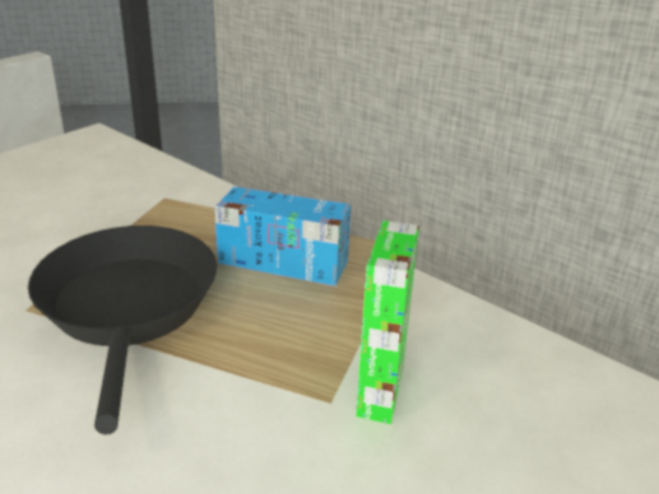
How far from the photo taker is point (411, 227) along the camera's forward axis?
2.185 ft

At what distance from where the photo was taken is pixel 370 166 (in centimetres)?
140.4

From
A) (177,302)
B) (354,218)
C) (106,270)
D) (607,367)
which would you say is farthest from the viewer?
(354,218)

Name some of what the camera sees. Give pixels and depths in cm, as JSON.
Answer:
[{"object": "box", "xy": [385, 320], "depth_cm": 62.9}, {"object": "pan", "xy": [121, 294], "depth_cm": 85.6}]

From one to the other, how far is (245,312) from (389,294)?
11.09 inches

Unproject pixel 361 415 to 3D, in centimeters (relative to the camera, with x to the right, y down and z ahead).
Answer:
(3.2, 17.3, 69.8)

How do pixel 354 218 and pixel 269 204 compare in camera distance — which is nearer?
pixel 269 204

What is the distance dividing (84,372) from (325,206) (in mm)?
373

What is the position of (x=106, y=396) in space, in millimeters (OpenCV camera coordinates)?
(-208, 140, 607)

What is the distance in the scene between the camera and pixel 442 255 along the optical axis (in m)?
1.367

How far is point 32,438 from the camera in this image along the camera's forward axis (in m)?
0.648

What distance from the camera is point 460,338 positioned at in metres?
0.821

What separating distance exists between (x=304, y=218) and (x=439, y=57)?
1.639ft

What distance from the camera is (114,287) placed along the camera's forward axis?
87.0 centimetres

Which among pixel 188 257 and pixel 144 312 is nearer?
pixel 144 312

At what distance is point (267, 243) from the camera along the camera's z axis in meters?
0.897

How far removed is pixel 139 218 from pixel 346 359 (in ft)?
1.485

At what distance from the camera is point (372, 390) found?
2.219 feet
